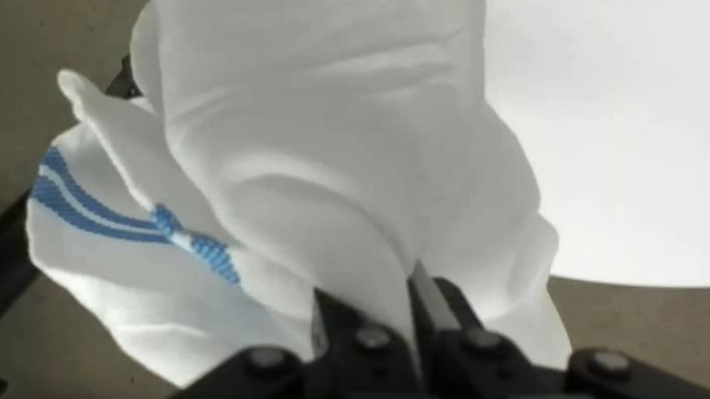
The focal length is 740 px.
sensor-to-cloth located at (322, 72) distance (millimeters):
168
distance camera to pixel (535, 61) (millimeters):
640
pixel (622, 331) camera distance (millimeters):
1606
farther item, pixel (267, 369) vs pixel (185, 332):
pixel (185, 332)
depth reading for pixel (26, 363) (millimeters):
1936
